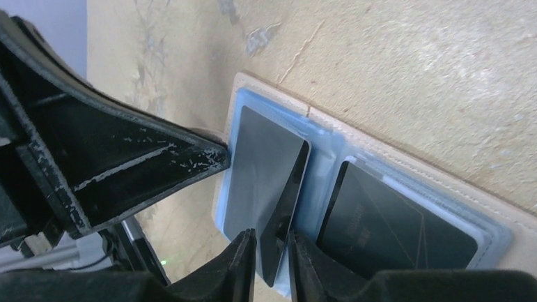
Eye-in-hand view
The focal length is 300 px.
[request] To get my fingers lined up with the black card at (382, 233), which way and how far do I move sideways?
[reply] Right by 44 mm
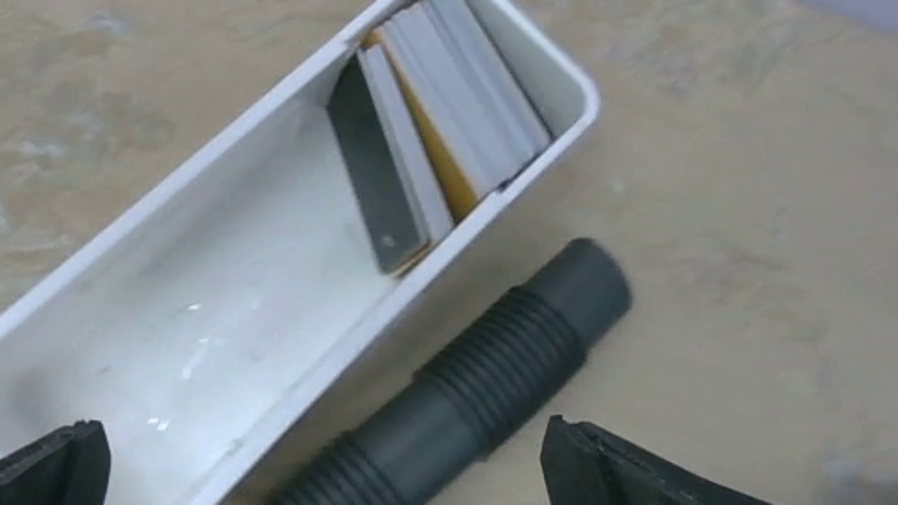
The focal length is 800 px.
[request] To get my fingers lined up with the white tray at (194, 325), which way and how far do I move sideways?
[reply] Left by 56 mm
